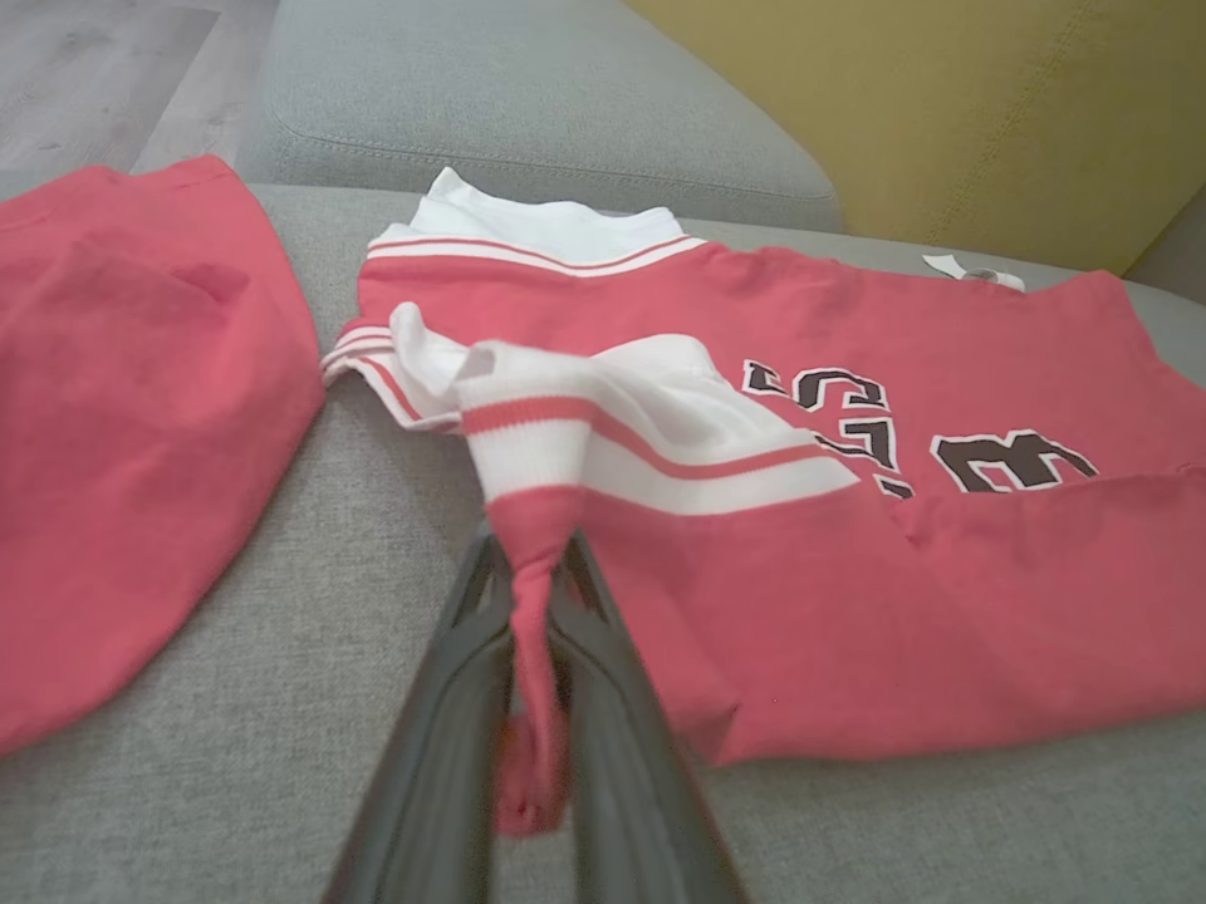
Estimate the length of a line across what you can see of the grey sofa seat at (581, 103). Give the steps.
Real size ≈ 51.1 cm
Edges: (260, 76), (771, 119)
Size in the image = √((771 - 260)² + (119 - 76)²) = 513 px
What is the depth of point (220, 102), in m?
1.293
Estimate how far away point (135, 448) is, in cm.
13.7
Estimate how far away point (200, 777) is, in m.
0.119
